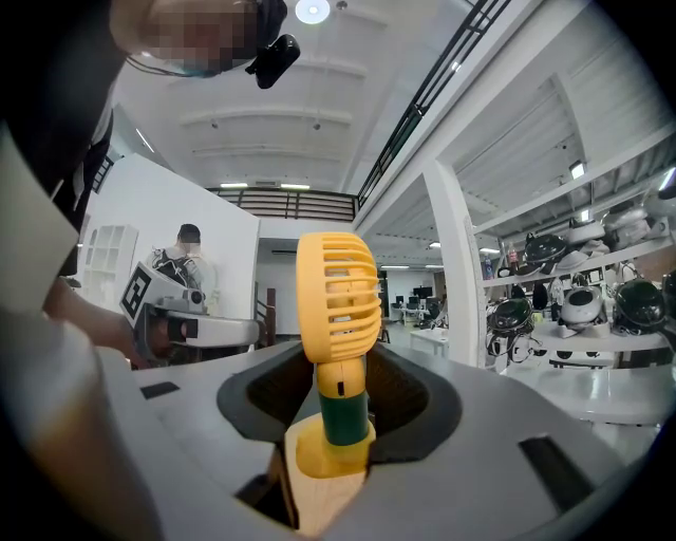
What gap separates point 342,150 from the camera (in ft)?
15.57

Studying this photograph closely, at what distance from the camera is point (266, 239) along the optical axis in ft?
10.50

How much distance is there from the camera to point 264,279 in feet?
13.22

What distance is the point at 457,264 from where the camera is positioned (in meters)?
1.10

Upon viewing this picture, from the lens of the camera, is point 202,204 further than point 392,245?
No

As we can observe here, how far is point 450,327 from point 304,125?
5769mm

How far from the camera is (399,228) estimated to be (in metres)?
3.39

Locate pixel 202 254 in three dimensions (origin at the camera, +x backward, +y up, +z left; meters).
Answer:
(-1.505, 0.156, 1.582)

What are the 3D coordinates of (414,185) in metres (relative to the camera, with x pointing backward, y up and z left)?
(-1.663, 0.965, -0.874)

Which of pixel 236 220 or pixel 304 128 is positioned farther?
pixel 304 128

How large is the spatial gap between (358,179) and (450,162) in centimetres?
519.5

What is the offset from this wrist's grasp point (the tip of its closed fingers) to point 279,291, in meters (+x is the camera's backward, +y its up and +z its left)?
(-3.960, -0.568, 1.599)

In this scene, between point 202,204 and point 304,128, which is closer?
point 202,204

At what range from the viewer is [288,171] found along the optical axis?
18.321ft

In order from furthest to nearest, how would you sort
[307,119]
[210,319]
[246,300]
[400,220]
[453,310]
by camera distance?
[307,119]
[400,220]
[246,300]
[453,310]
[210,319]

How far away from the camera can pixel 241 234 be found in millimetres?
1684

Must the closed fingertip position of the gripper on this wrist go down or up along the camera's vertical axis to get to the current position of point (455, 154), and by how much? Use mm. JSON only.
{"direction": "up", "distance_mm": 1120}

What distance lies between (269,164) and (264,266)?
13.310ft

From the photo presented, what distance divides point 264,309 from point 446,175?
3.72m

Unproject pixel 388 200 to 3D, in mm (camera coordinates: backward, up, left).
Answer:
(-2162, 974, -694)

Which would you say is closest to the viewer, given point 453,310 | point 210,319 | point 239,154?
point 210,319

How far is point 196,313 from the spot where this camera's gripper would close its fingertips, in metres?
0.20

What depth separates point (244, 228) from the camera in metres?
1.71

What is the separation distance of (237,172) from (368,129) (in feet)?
17.56

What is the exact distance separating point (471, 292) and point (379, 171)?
2.63 m

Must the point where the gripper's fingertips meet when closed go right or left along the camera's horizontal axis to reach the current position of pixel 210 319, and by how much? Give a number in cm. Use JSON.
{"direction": "left", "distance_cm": 12.3}

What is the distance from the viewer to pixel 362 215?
2985 millimetres
